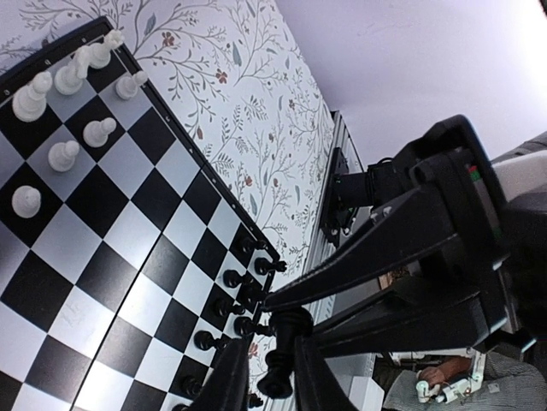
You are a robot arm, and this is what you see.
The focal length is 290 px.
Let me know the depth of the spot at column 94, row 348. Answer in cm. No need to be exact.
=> 13
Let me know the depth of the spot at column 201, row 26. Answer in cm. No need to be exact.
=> 26
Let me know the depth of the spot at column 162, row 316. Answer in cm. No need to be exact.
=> 18
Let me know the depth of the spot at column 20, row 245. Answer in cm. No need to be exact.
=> 11
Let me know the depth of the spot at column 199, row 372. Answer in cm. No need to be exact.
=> 19
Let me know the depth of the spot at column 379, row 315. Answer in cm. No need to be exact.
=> 11
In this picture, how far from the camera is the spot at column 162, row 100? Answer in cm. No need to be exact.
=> 20
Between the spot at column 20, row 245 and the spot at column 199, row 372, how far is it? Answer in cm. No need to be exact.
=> 16
